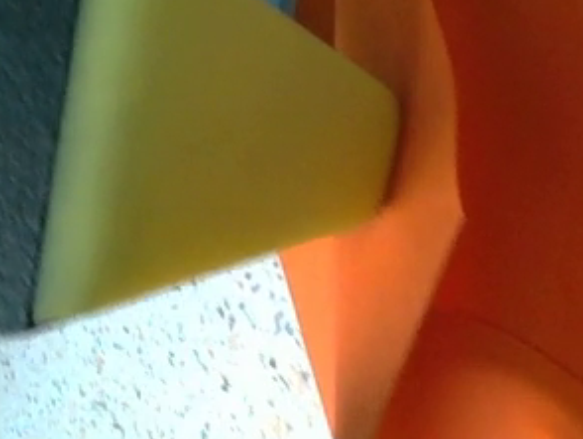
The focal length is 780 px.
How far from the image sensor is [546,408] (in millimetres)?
102

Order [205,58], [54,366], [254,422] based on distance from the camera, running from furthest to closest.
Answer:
[54,366]
[254,422]
[205,58]

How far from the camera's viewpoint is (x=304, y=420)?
149 millimetres

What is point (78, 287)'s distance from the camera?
64mm

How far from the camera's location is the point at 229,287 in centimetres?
16.6

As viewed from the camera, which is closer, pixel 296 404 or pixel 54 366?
pixel 296 404

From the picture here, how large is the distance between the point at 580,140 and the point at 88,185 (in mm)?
62

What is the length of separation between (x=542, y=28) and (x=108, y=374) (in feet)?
0.54

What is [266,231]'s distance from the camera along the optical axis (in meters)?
0.08

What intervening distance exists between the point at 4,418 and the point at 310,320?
0.21 m

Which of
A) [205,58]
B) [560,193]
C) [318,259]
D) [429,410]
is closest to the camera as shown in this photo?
[205,58]

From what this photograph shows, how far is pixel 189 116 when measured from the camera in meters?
0.07

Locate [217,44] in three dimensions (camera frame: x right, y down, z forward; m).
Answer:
(-0.006, -0.015, 0.067)

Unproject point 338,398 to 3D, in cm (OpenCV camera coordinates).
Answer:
(0.8, 2.8, 12.4)

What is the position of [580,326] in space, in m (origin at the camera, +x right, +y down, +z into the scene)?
(0.037, 0.014, 0.097)

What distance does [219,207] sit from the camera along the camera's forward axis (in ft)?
0.24

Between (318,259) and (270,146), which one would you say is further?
(318,259)

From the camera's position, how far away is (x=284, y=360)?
152 mm

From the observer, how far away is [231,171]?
0.07 metres

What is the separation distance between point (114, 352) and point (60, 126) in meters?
0.17

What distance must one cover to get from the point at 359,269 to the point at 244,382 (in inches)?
2.32

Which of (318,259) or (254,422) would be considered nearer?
(318,259)
